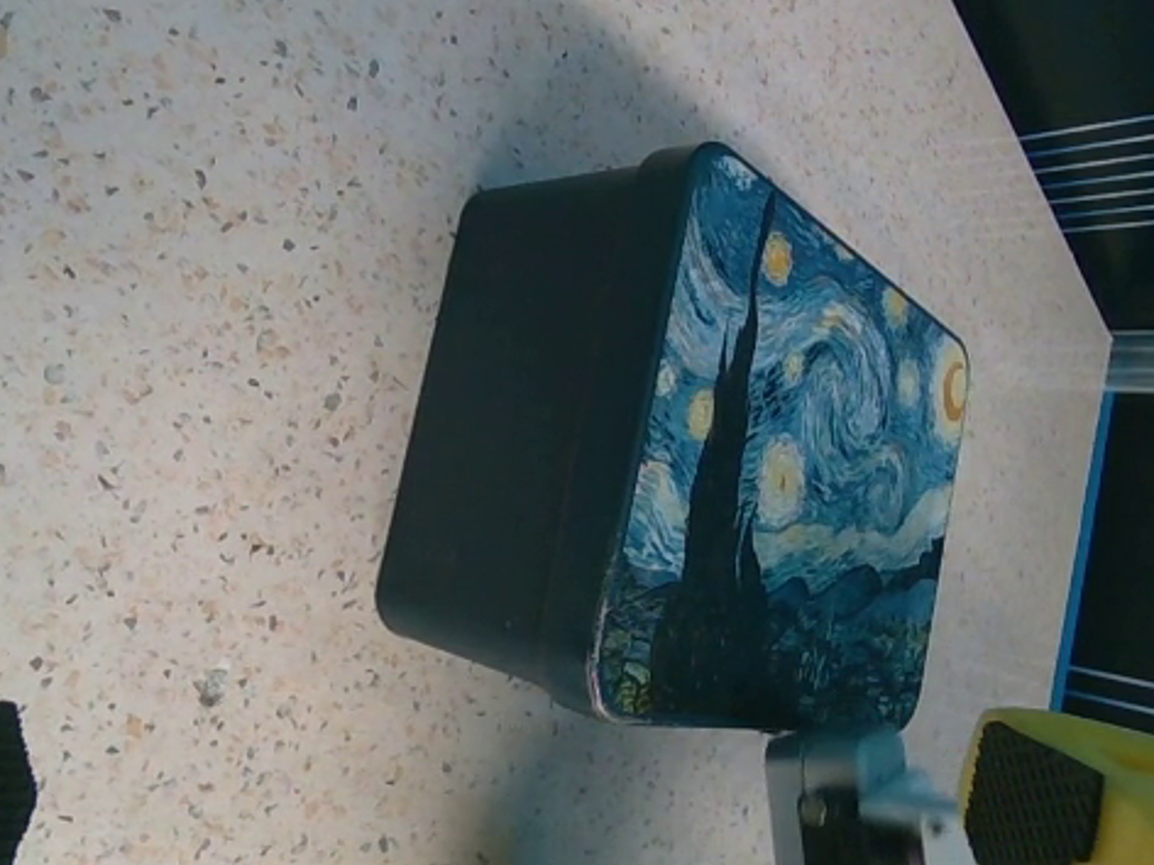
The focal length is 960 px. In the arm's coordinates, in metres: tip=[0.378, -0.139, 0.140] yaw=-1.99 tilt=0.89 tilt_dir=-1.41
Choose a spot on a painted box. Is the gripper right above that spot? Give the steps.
Painted box: pixel (673, 509)
Spot straight below the gripper: (12, 565)
Error right in the picture ≈ 0.110 m
Error up in the picture ≈ 0.007 m
Picture right, in the arm's axes = (cos(yaw), sin(yaw)) = (cos(-1.99), sin(-1.99)) = (-0.407, -0.913)
Picture up, in the arm's axes = (-sin(yaw), cos(yaw)) = (0.913, -0.407)
Move = error right × picture right + error up × picture up = 0.110 × (-0.407, -0.913) + 0.007 × (0.913, -0.407) = (-0.038, -0.103) m
Goal = tip + move = (0.378, -0.139) + (-0.038, -0.103) = (0.340, -0.242) m
Distance to move = √((-0.038)² + (-0.103)²) = 0.110 m
Lined up (within 0.02 m)? 0.110 ≥ 0.02, so no
